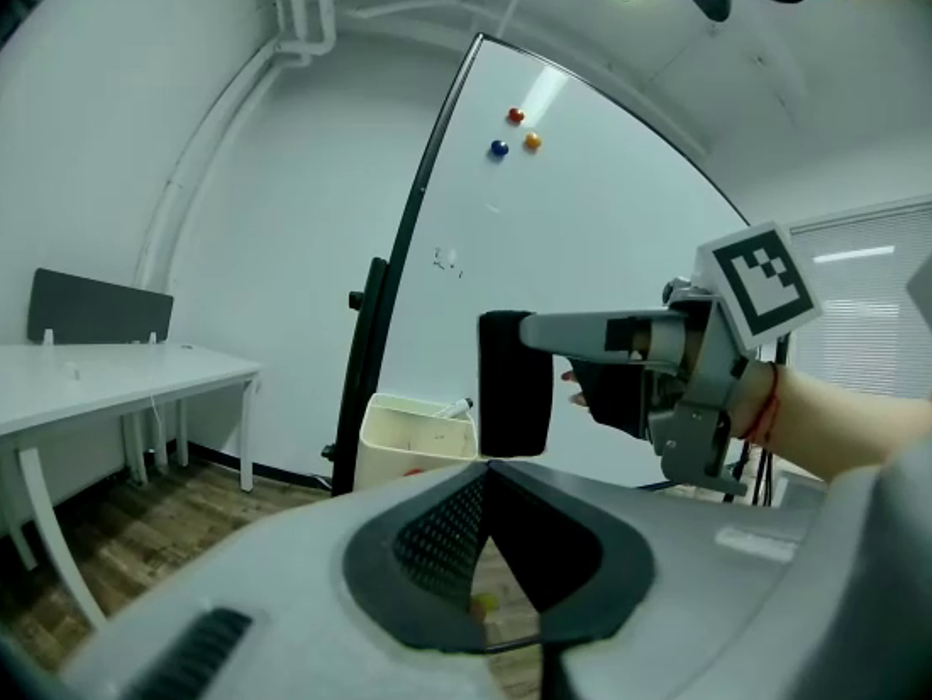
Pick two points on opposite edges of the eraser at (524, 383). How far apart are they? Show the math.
Actual size ≈ 5.4 cm
Opposite edges: (478, 383), (551, 383)
Apparent size = 551 - 478 = 73 px
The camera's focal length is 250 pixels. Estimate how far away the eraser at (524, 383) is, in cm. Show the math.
Depth = focal length × actual size / apparent size = 250 × 5.4 / 73 = 18.5 cm
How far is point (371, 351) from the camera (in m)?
0.305
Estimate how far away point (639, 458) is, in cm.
44.8
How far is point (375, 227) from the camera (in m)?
1.326
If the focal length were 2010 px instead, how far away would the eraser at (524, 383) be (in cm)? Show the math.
Depth = focal length × actual size / apparent size = 2010 × 5.4 / 73 = 148.7 cm
